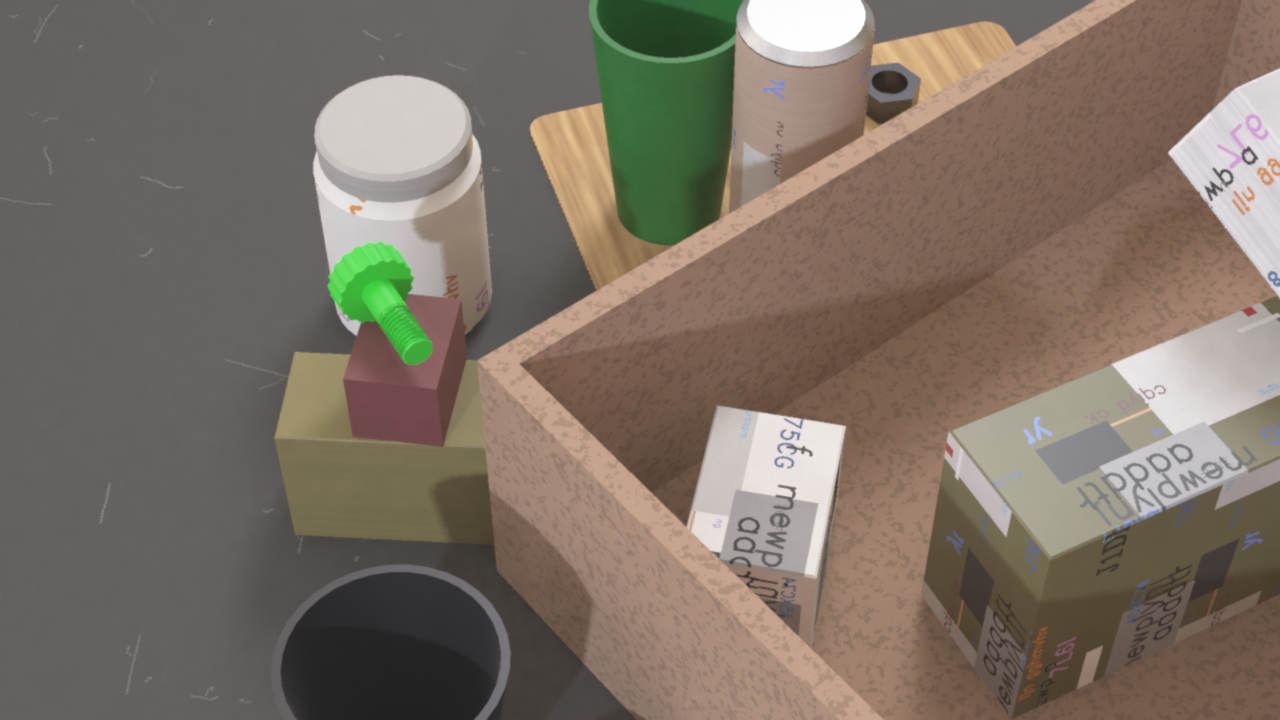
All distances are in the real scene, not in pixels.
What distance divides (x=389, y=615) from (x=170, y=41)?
0.400 m

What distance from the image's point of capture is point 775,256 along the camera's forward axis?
29.98 inches

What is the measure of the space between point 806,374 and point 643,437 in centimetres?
8.7

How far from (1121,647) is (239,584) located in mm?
326

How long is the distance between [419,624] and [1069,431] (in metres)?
0.230

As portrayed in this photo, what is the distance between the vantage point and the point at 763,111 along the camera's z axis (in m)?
0.805

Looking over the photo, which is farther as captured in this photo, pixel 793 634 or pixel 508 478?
pixel 508 478

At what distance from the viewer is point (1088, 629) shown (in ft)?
2.351

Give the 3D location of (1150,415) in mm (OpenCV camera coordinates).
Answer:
(173, 19, 706)

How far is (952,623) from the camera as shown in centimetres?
75.7

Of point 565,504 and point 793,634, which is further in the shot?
point 565,504

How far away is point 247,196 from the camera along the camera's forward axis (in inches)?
36.38

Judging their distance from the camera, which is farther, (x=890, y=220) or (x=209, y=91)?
(x=209, y=91)

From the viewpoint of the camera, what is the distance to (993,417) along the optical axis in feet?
2.315

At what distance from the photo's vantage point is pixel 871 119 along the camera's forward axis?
954 mm

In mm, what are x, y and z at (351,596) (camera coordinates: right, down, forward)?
(-96, 79, 695)

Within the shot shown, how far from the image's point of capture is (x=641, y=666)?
713mm
